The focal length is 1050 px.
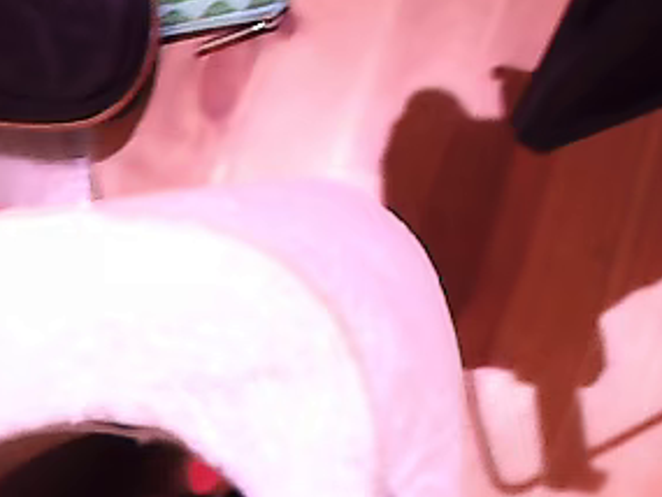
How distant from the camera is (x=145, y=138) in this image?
463 millimetres

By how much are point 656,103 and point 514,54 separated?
0.20 meters

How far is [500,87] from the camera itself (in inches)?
18.52

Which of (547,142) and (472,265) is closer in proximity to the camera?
(547,142)

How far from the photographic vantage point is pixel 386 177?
0.46 meters

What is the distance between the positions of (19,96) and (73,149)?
1.80 inches

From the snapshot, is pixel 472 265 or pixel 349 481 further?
pixel 472 265

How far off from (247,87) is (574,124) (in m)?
0.22

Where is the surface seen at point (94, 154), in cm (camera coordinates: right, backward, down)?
(-10.5, -46.1, -4.2)

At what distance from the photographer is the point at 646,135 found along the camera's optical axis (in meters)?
0.47

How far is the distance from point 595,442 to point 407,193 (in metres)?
0.13

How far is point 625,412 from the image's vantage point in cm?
43.5

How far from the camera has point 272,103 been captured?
1.535 ft

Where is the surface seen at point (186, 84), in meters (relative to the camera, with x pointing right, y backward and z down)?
(-0.064, -0.470, -0.073)

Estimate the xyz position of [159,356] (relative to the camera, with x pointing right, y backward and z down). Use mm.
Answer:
(-18, -109, 11)

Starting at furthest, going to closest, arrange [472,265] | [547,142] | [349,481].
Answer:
[472,265], [547,142], [349,481]

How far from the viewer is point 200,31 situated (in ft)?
1.56

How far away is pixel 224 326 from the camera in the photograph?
11.0 centimetres

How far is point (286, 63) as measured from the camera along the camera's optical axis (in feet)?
1.55

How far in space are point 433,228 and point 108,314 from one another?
13.85 inches

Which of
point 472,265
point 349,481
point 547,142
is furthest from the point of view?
point 472,265

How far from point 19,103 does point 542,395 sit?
0.24 meters
